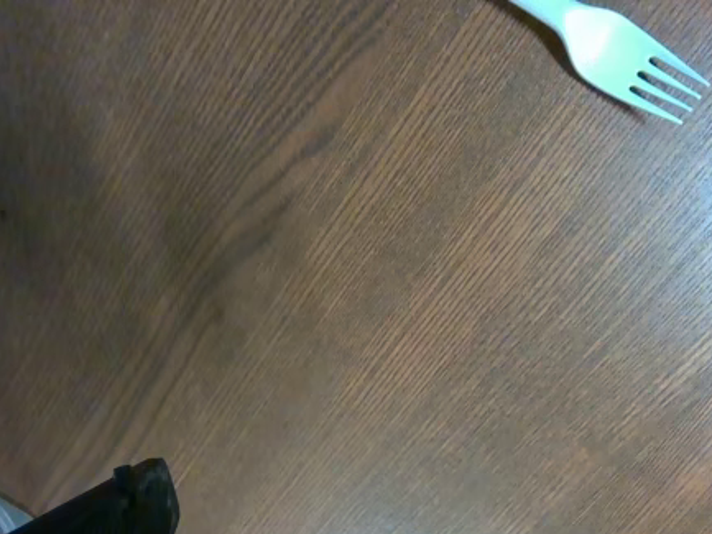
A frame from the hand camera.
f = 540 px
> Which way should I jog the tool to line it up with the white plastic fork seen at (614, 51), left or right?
Right
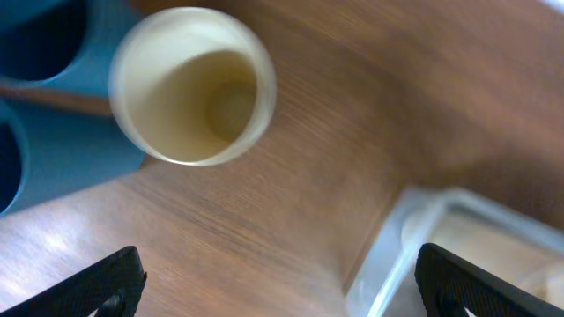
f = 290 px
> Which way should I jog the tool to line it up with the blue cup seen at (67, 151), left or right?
Left
